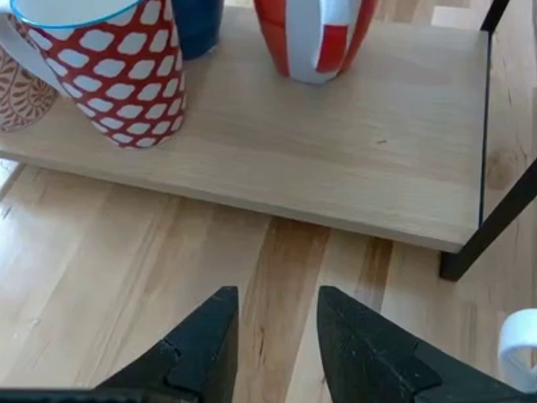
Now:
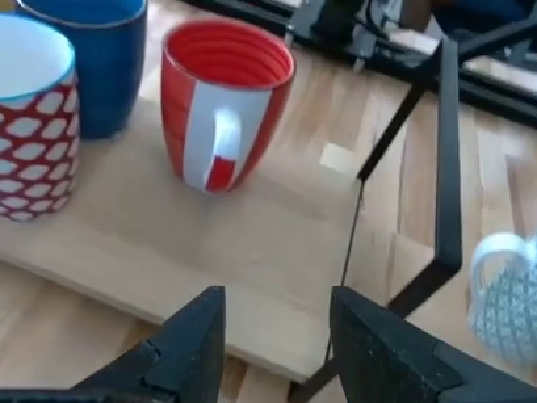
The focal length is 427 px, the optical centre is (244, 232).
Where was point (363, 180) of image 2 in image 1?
[489, 32]
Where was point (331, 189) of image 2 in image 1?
[452, 49]
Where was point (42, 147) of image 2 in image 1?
[152, 63]
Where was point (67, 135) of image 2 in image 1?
[171, 47]
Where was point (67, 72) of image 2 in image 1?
out of view
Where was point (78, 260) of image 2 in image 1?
[205, 173]
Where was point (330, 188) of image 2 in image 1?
[450, 48]
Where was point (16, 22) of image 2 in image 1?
out of view
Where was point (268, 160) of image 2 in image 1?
[374, 33]
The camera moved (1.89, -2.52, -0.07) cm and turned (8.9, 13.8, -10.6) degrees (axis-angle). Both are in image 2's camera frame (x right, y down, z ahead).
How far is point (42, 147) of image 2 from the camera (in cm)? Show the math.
Same point in image 1: (152, 63)
Lens distortion: small
Corrected for the turn = (152, 63) rotated by (-8.9, -13.8, 10.6) degrees = (73, 103)
Shift in y = 103 - 147 = -44 px
Pixels from centre = 103 - 232 = -129 px
Depth = (focal length · move down - pixels from centre · move ahead) / shift = (427 · (-2.52) - (-129) · (-0.07)) / (-44) = (-1076.04 - 9.03) / (-44) = -1085.07 / (-44) = 24.7 cm
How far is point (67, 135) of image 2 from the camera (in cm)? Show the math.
Same point in image 1: (171, 47)
Lens distortion: small
Corrected for the turn = (171, 47) rotated by (-8.9, -13.8, 10.6) degrees = (97, 93)
Shift in y = 93 - 135 = -42 px
Pixels from centre = 93 - 232 = -139 px
Depth = (focal length · move down - pixels from centre · move ahead) / shift = (427 · (-2.52) - (-139) · (-0.07)) / (-42) = (-1076.04 - 9.73) / (-42) = -1085.77 / (-42) = 25.9 cm
